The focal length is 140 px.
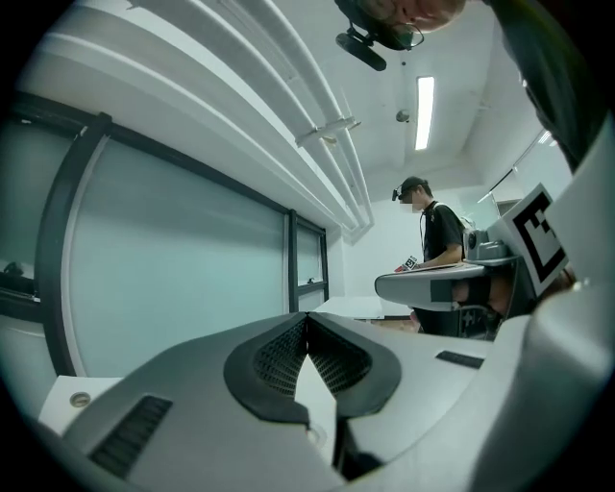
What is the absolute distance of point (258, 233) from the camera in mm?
1223

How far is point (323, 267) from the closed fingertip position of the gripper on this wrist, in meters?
2.234

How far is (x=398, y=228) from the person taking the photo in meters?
2.749

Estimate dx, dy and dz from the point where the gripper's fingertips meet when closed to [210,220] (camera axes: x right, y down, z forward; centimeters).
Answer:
(-65.1, -22.1, 73.4)

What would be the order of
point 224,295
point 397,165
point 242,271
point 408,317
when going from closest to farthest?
point 224,295 < point 242,271 < point 408,317 < point 397,165

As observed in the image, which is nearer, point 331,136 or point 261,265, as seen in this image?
point 331,136

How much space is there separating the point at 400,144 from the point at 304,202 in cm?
250.2

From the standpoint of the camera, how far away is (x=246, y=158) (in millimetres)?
756

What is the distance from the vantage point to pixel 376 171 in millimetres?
3059

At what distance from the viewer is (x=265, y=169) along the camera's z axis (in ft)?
2.905

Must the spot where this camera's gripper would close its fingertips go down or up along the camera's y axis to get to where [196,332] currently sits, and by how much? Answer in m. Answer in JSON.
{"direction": "down", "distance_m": 0.467}

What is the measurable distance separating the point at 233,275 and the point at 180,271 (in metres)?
0.368

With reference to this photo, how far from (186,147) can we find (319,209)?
1.290m

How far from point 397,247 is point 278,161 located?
274.3 cm

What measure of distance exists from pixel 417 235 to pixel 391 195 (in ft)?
3.425

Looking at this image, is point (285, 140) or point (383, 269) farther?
point (383, 269)

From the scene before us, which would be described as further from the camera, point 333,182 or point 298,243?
point 298,243

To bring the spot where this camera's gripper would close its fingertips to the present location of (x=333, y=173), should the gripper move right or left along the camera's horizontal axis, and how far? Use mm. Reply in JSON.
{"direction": "right", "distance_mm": 226}

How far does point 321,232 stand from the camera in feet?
7.311

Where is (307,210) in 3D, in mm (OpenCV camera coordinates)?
(-20, -400, 1623)

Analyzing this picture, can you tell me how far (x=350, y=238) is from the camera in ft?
10.075

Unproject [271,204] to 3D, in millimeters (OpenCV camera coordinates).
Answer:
(-354, -398, 1326)

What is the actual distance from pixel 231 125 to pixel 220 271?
910mm

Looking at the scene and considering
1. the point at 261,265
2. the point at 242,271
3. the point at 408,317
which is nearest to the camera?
the point at 242,271

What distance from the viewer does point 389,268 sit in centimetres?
273.4

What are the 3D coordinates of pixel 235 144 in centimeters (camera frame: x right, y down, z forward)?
(-39.9, -55.7, 65.3)

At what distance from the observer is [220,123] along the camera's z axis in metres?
0.559
